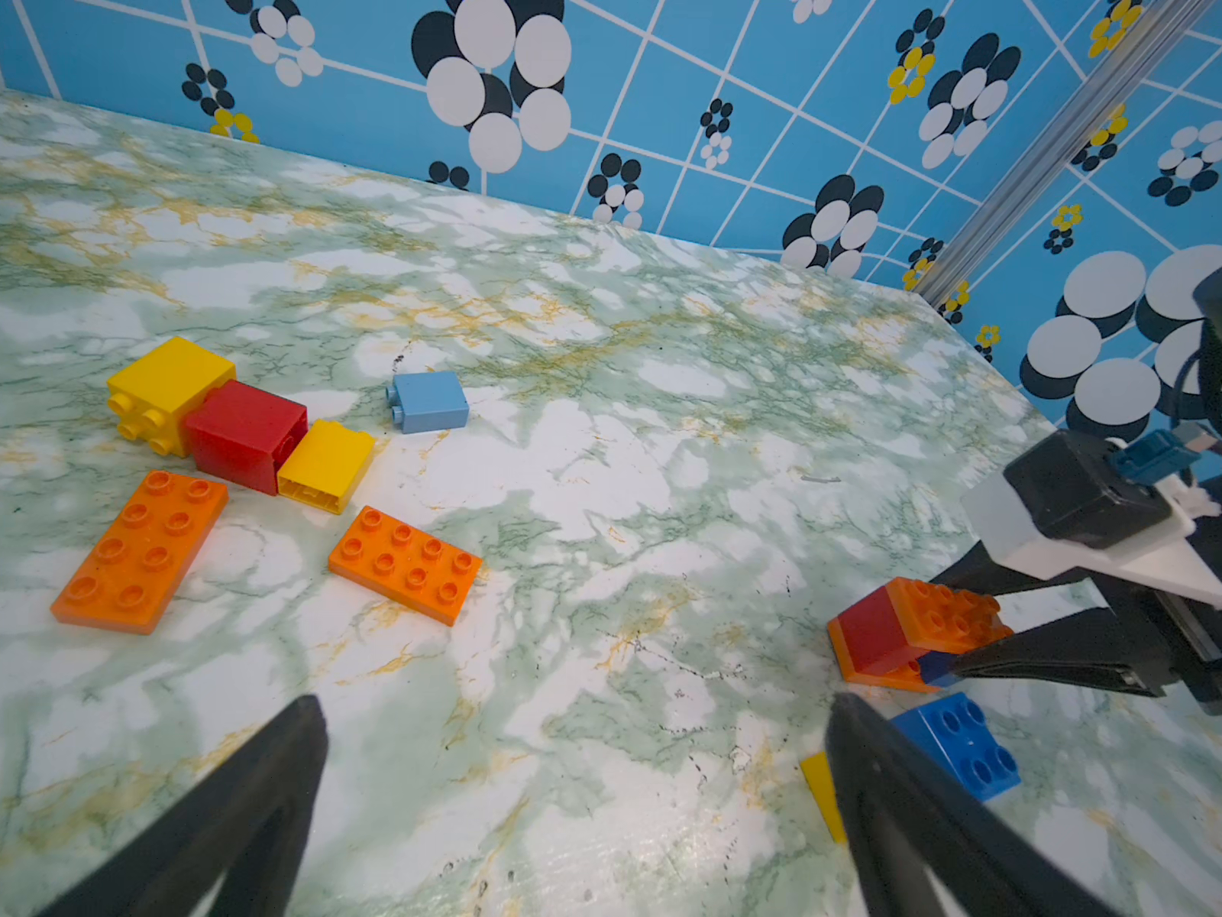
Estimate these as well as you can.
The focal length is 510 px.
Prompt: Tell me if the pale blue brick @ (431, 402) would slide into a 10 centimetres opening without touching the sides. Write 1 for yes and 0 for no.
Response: 1

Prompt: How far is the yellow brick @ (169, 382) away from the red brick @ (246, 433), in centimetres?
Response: Taking depth into account, the yellow brick @ (169, 382) and the red brick @ (246, 433) are 4.5 centimetres apart.

